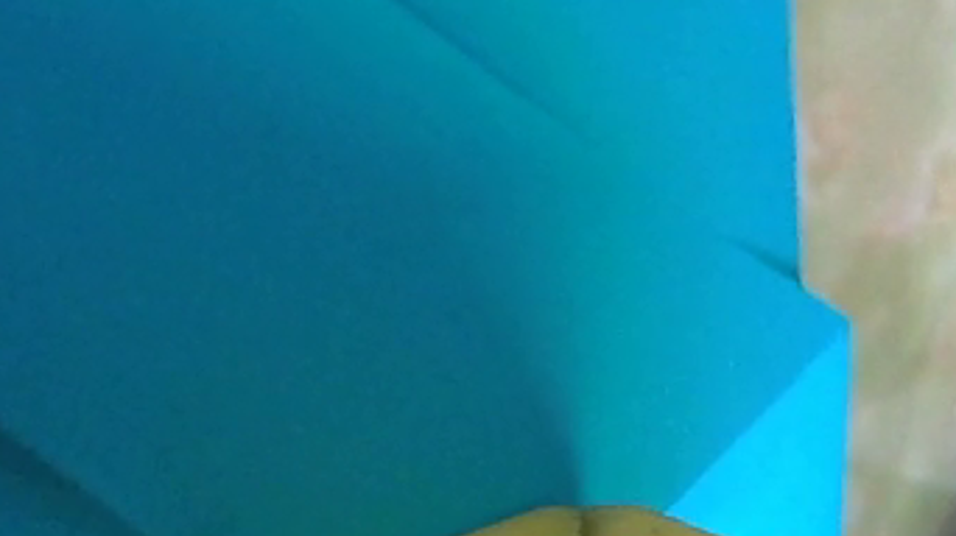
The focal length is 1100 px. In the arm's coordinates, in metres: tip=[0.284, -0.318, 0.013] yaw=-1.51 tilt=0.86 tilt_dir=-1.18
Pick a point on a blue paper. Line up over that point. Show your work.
Blue paper: pixel (34, 93)
Spot straight below the gripper: (585, 490)
Error right in the image ≈ -0.041 m
Error up in the image ≈ 0.043 m
Image right, in the arm's axes = (cos(yaw), sin(yaw)) = (cos(-1.51), sin(-1.51)) = (0.061, -0.998)
Image up, in the arm's axes = (-sin(yaw), cos(yaw)) = (0.998, 0.061)
Move = error right × image right + error up × image up = -0.041 × (0.061, -0.998) + 0.043 × (0.998, 0.061) = (0.040, 0.044) m
Goal = tip + move = (0.284, -0.318) + (0.040, 0.044) = (0.324, -0.274) m
Distance to move = √(0.040² + 0.044²) = 0.059 m
Lined up already (within 0.02 m)? 0.059 ≥ 0.02, so no
